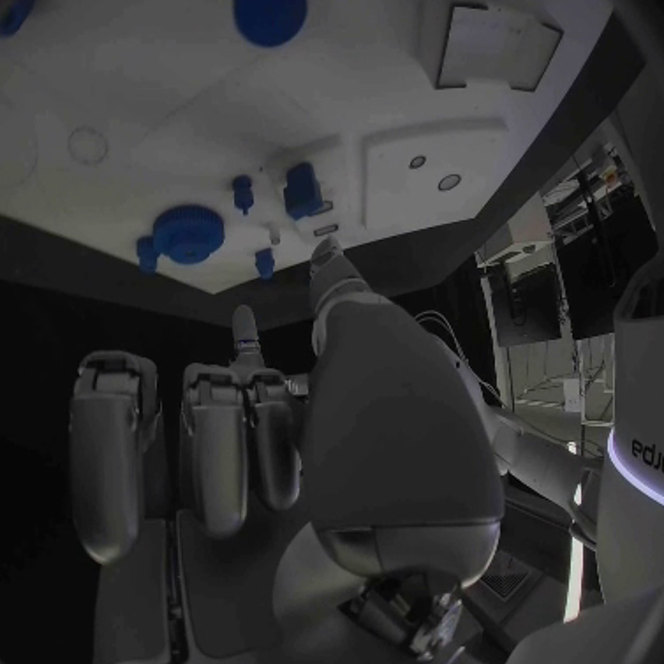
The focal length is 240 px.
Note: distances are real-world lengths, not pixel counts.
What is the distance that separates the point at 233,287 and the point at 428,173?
0.927ft

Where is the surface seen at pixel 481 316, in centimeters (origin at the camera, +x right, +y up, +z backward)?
(97.9, 8.8, -139.2)

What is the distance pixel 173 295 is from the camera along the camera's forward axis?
29.0 cm

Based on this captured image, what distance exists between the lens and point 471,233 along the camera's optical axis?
0.339 metres

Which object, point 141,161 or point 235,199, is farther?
point 235,199

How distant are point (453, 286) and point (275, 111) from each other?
1554mm

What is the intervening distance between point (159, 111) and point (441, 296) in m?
1.526

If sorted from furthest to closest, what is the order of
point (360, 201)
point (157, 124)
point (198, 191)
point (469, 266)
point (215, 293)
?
point (469, 266)
point (215, 293)
point (360, 201)
point (198, 191)
point (157, 124)

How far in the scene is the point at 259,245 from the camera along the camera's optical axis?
0.788 ft

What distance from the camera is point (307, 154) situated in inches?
5.37

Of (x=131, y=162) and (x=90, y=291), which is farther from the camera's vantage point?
(x=90, y=291)

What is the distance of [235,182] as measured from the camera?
14.3cm

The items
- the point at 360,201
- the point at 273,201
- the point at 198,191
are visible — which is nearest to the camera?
the point at 198,191

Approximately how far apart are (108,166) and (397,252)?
0.362 meters

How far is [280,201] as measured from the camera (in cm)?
18.1

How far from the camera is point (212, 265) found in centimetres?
24.7

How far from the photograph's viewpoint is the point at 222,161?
12.4 centimetres

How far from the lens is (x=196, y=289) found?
297mm

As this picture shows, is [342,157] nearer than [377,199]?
Yes

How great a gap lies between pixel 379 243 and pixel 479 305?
4.665ft

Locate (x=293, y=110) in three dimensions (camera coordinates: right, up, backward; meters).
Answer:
(-0.018, 0.099, -0.108)

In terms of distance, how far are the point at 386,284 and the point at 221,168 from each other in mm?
451

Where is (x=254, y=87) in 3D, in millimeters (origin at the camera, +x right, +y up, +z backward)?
(-34, 97, -88)
